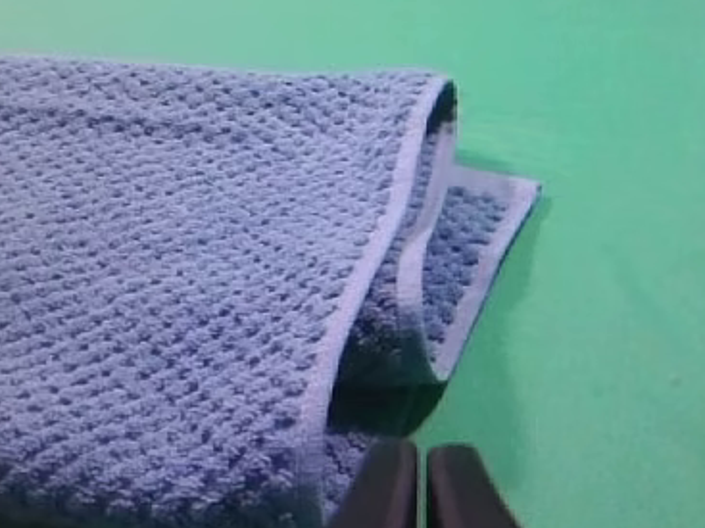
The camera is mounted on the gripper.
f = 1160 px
<question>How far away from the viewer does the spot at x=559, y=81 sit? Tell me briefly.</question>
<answer>Roughly 468 mm.</answer>
<question>Need the closer of the spot at x=364, y=369 and the spot at x=316, y=400 to the camera. Answer in a sentence.</question>
<answer>The closer one is the spot at x=316, y=400.</answer>
<question>The spot at x=24, y=10: more than 280 mm from the lens or not? True or false?</question>
<answer>true</answer>
